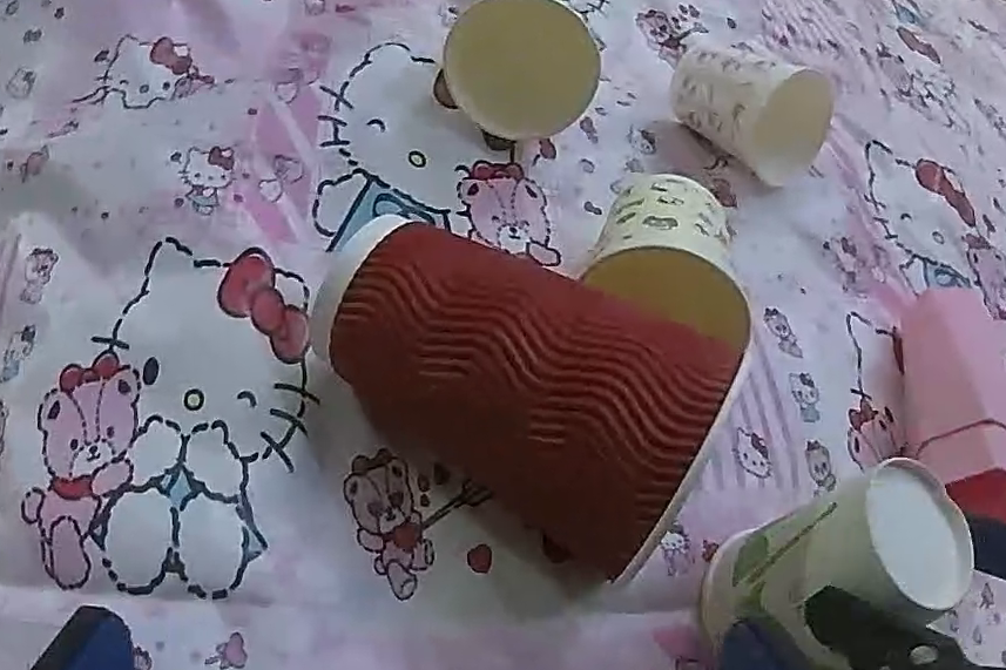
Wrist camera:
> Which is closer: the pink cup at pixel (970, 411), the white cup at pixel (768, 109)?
The pink cup.
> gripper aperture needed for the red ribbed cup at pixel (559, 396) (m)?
Around 0.07 metres.
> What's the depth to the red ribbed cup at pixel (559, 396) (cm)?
Around 20 centimetres.
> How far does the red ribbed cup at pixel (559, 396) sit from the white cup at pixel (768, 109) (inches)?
Around 9 inches.
